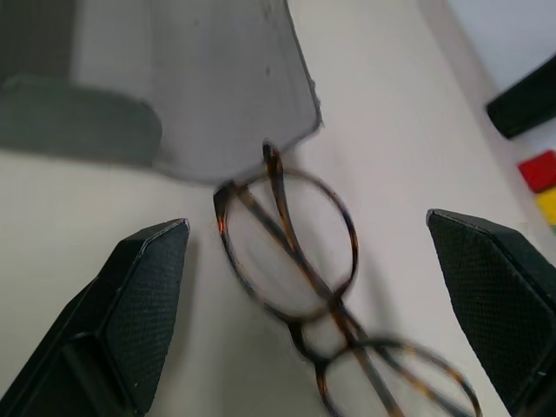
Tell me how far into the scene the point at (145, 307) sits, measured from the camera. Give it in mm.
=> 69
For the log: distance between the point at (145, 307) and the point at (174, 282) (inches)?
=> 0.7
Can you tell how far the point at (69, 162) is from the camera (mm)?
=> 107
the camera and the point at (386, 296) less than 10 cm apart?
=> No.
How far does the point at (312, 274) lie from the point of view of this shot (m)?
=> 0.143
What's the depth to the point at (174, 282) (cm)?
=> 8.6
